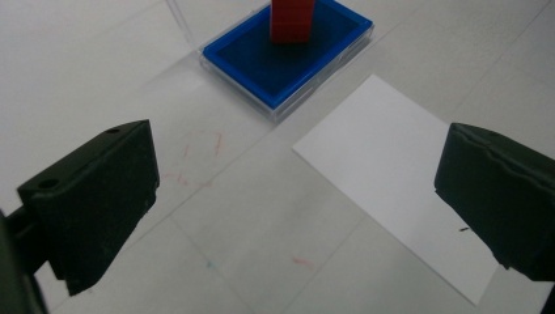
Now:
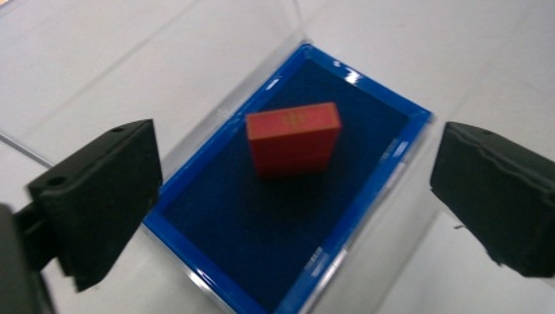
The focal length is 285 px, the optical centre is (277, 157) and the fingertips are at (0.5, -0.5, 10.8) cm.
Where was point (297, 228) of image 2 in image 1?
[289, 65]
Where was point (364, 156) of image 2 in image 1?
[330, 39]
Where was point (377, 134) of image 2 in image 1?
[340, 29]
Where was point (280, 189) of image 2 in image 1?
[282, 49]
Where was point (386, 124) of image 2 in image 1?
[346, 26]
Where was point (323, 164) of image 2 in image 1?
[307, 35]
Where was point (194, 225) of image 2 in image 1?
[234, 59]
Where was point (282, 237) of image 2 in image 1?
[281, 68]
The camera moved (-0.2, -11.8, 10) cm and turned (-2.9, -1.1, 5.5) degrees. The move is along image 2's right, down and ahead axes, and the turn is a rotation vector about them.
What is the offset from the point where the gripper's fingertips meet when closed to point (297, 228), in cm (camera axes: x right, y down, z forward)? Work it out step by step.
In image 1: (289, 65)
Lens distortion: small
With the camera's turn undone = (289, 65) rotated by (2.9, 1.1, -5.5) degrees = (285, 48)
Disparity in y = 48 - 228 = -180 px
Pixels from centre = 48 - 157 = -109 px
Depth = (focal length * move down - pixels from centre * move ahead) / disparity = (285 * (-11.8) - (-109) * 10) / (-180) = (-3363 - (-1090)) / (-180) = -2273 / (-180) = 12.6 cm
Right of the camera = (x - centre x) * depth / focal length = (297 - 277) * 12.6 / 285 = 0.9 cm
Down from the camera = (y - centre y) * depth / focal length = (228 - 157) * 12.6 / 285 = 3.1 cm
From the fingertips = (right, down, depth) - fingertips = (0.9, 3.1, 12.6) - (0.5, -0.5, 10.8) = (0.4, 3.6, 1.8) cm
If I closed now, would that point be between the fingertips? no
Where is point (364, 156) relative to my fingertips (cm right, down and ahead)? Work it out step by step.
In image 1: (330, 39)
Lens distortion: small
With the camera's turn undone = (330, 39) rotated by (2.9, 1.1, -5.5) degrees = (324, 16)
Disparity in y = 16 - 156 = -140 px
Pixels from centre = 16 - 157 = -141 px
Depth = (focal length * move down - pixels from centre * move ahead) / disparity = (285 * (-11.8) - (-141) * 10) / (-140) = (-3363 - (-1410)) / (-140) = -1953 / (-140) = 13.9 cm
Right of the camera = (x - centre x) * depth / focal length = (364 - 277) * 13.9 / 285 = 4.2 cm
Down from the camera = (y - centre y) * depth / focal length = (156 - 157) * 13.9 / 285 = 0.0 cm
From the fingertips = (right, down, depth) - fingertips = (4.2, 0.0, 13.9) - (0.5, -0.5, 10.8) = (3.7, 0.5, 3.1) cm
If I closed now, would that point be between the fingertips? no
